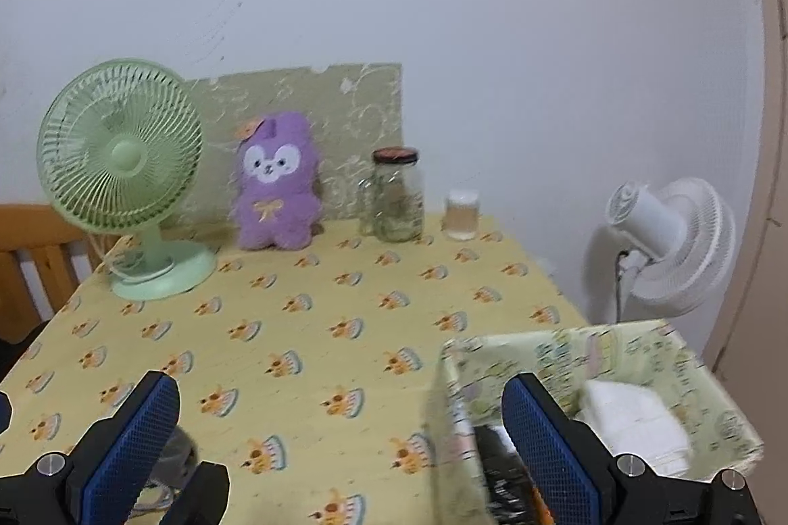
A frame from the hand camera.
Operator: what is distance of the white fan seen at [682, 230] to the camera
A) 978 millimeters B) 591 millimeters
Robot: B
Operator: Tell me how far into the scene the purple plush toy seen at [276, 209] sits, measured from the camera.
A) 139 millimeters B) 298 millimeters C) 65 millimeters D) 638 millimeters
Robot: D
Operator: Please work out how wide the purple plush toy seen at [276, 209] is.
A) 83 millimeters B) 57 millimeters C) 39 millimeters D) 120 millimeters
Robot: D
